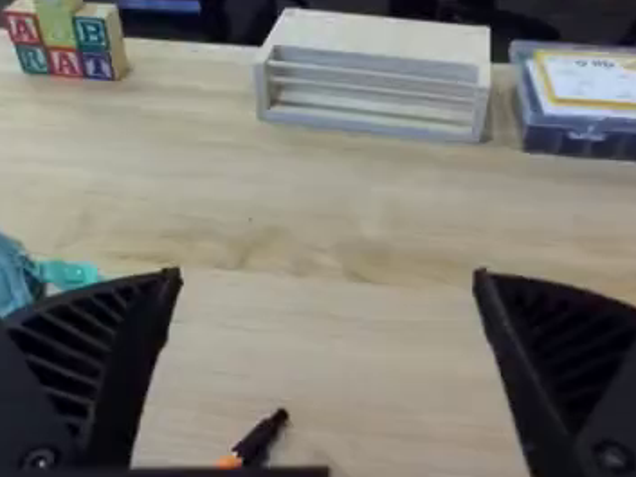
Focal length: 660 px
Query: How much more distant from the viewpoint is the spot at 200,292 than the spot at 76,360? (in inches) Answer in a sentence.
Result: The spot at 200,292 is more remote from the camera than the spot at 76,360 by 10.1 in.
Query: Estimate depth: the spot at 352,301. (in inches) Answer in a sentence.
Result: Along the camera's viewing axis, the spot at 352,301 is 15.5 in out.
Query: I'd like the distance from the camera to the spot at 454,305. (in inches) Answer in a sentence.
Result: Seen from the camera, the spot at 454,305 lies at a depth of 15.4 in.
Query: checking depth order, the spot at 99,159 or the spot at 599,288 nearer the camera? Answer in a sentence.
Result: When the spot at 99,159 and the spot at 599,288 are compared by distance to the camera, the closer is the spot at 599,288.
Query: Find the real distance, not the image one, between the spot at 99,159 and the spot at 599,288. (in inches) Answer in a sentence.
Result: The distance from the spot at 99,159 to the spot at 599,288 is 14.3 in.
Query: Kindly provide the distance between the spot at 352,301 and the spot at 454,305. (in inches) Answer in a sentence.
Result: The direct distance between the spot at 352,301 and the spot at 454,305 works out to 2.4 in.
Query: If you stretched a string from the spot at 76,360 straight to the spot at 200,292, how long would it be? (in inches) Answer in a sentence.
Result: Taking depth into account, the spot at 76,360 and the spot at 200,292 are 10.1 in apart.
